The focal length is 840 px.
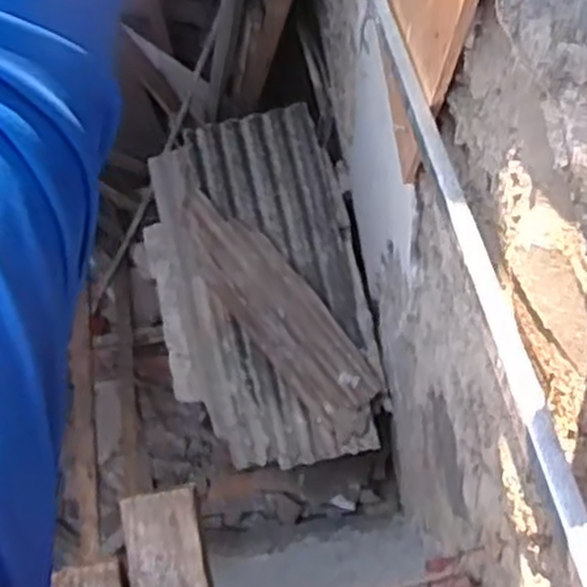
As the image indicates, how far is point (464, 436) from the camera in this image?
1149 millimetres

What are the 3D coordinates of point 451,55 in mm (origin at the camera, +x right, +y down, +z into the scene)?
(127, -192, 656)

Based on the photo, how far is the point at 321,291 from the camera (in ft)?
8.67

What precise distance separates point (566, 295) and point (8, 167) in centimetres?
43.0

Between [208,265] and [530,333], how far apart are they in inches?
82.97

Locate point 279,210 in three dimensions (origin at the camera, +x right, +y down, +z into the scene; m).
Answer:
(-0.041, -0.269, 2.661)

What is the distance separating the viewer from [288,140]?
2.67 meters

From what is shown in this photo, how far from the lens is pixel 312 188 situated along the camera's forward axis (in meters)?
2.63

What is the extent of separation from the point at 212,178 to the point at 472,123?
2067 mm

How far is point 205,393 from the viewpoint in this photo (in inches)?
108.34

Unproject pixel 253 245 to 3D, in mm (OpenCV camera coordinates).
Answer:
(-125, -158, 2695)

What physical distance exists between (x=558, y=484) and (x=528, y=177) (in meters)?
0.21

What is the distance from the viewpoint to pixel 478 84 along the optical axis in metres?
0.65

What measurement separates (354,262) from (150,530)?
4.428 ft

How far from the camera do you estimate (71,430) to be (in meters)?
2.71

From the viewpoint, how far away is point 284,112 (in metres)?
2.70

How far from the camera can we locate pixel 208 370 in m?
2.71
